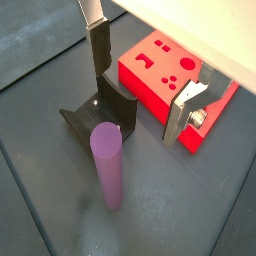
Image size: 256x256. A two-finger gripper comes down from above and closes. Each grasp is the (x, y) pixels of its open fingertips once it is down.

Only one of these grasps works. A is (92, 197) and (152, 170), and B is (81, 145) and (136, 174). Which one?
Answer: B

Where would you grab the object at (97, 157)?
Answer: [[85, 163], [131, 152]]

